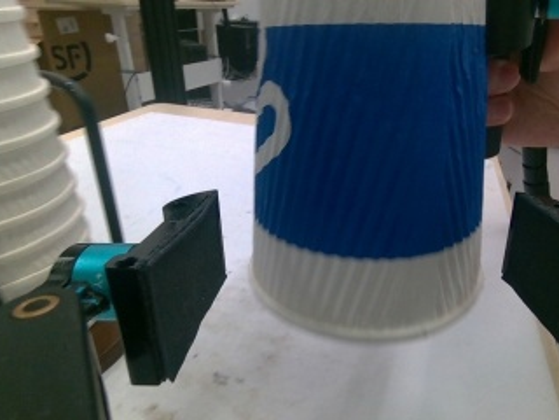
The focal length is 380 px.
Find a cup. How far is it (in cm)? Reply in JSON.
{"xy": [371, 165], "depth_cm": 8.2}
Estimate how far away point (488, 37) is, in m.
0.094
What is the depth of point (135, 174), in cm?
38.3
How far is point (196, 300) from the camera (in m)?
0.085
